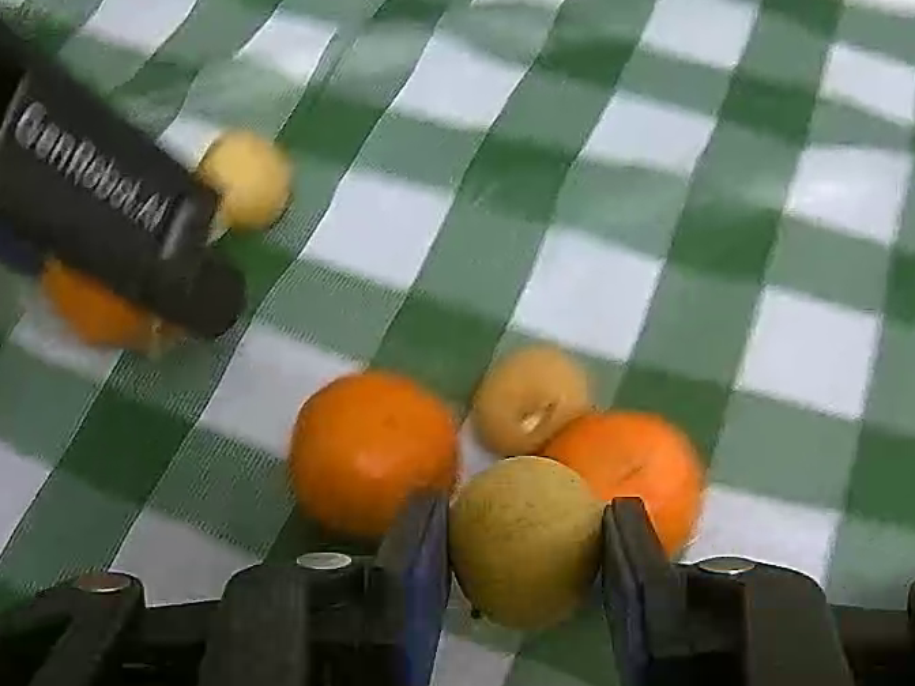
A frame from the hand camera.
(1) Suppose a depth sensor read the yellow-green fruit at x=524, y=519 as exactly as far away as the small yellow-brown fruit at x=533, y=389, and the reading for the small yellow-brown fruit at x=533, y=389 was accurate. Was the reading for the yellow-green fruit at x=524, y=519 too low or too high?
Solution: Too high.
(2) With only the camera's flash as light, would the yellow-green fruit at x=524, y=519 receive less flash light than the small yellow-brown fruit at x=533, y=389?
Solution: No.
